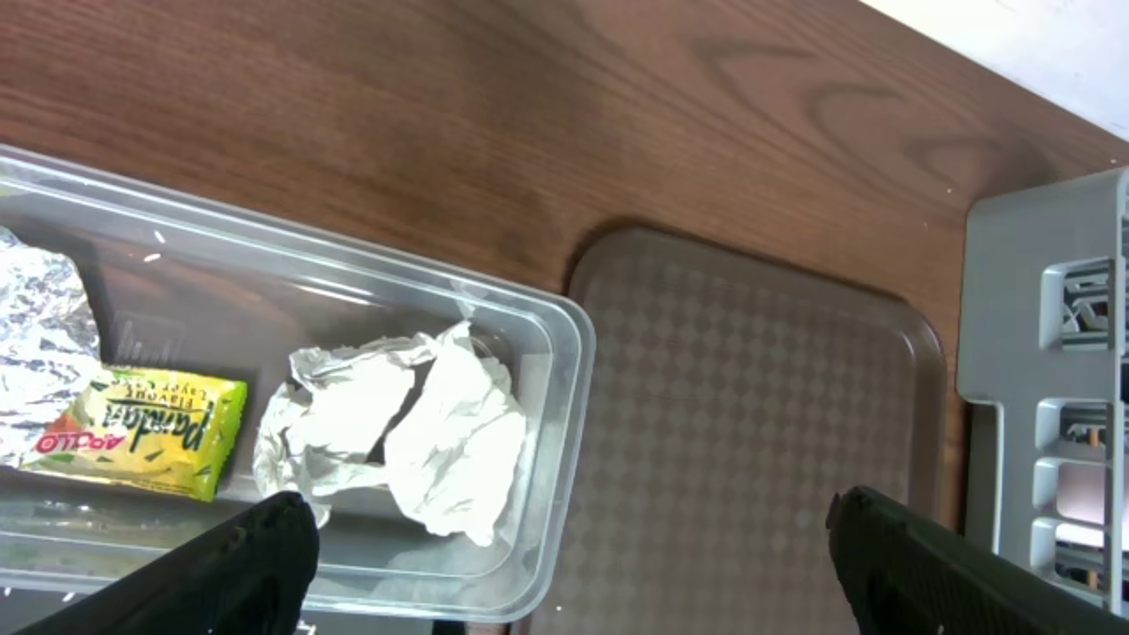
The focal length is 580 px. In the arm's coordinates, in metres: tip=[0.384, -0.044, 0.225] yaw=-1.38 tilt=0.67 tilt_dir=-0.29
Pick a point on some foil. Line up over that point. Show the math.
Foil: at (48, 328)
Spot straight below the gripper: (423, 434)
Error right in the picture ≈ -0.162 m
Error up in the picture ≈ 0.047 m
Picture right, in the arm's axes = (cos(yaw), sin(yaw)) = (cos(-1.38), sin(-1.38)) = (0.190, -0.982)
Picture up, in the arm's axes = (-sin(yaw), cos(yaw)) = (0.982, 0.190)
Move = error right × picture right + error up × picture up = -0.162 × (0.190, -0.982) + 0.047 × (0.982, 0.190) = (0.015, 0.168) m
Goal = tip + move = (0.384, -0.044) + (0.015, 0.168) = (0.399, 0.124) m
Distance to move = √(0.015² + 0.168²) = 0.169 m
Lined up to begin with (within 0.02 m)? 0.169 ≥ 0.02, so no
